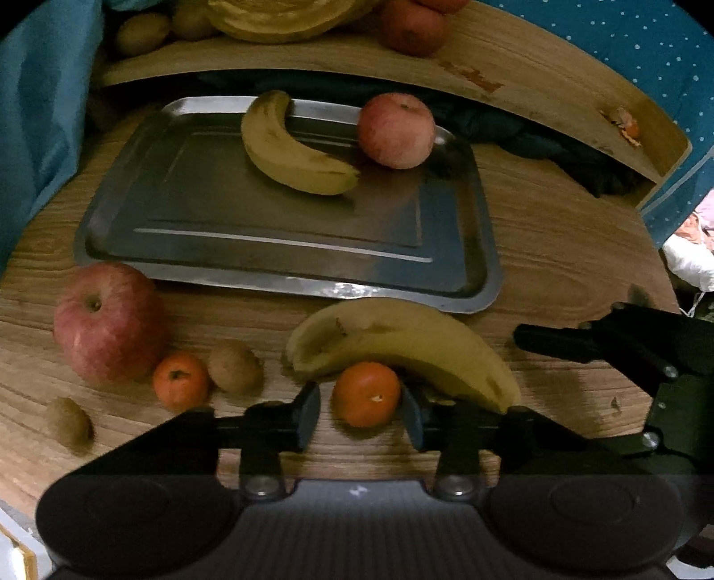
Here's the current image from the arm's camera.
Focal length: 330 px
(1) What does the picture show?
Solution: A robot gripper is positioned around a small orange fruit on a wooden surface, with bananas, apples, other fruit and a metal tray nearby.
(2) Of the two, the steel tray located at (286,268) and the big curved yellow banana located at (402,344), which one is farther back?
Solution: Probably the steel tray.
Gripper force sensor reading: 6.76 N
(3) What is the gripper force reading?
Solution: The gripper force reading is 6.76 N.
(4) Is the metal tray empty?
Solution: No, the tray is not empty.
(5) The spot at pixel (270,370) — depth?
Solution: Approximately 168 millimetres.
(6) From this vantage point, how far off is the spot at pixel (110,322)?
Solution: 113 millimetres.
